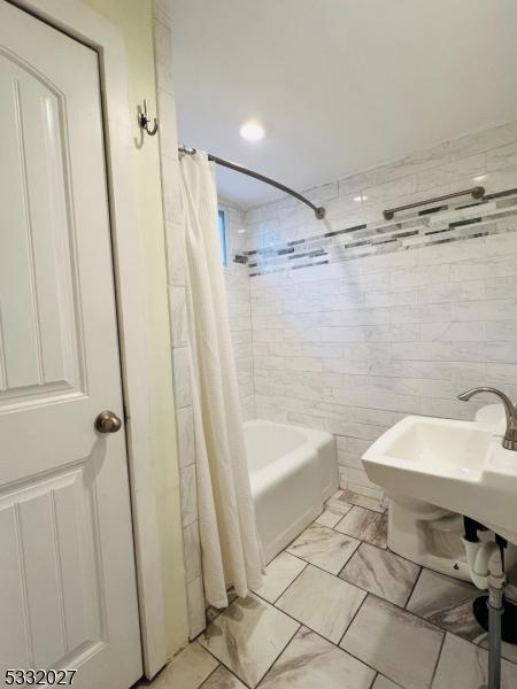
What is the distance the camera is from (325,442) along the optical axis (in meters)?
2.20

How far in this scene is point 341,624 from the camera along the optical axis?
1.28 metres

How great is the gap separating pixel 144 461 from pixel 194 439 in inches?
8.4

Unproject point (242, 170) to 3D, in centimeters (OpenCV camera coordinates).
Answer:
(-7, -77, 140)

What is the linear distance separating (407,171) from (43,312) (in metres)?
2.05

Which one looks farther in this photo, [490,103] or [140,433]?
[490,103]

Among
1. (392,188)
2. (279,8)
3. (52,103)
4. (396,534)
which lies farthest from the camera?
(392,188)

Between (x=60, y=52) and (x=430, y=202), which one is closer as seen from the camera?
(x=60, y=52)

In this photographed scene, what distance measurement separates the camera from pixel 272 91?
1.37 metres

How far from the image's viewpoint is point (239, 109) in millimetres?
1478

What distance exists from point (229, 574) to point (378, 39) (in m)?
2.17

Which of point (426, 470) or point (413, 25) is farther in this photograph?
point (413, 25)

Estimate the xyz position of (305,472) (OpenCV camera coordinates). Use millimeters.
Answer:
(281, 775, 1924)

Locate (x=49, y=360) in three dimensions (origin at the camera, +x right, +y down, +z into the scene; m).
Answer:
(-0.56, 0.04, 0.85)

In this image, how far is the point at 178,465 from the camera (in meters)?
1.15

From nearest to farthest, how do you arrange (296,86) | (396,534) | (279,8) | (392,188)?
(279,8), (296,86), (396,534), (392,188)

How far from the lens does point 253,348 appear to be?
2.71 meters

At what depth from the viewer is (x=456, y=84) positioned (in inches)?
53.4

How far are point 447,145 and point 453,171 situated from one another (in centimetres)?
15

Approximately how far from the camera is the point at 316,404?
238 centimetres

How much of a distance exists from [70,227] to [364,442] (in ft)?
6.76

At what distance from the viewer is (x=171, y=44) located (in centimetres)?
114

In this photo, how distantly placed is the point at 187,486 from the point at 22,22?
4.62 ft
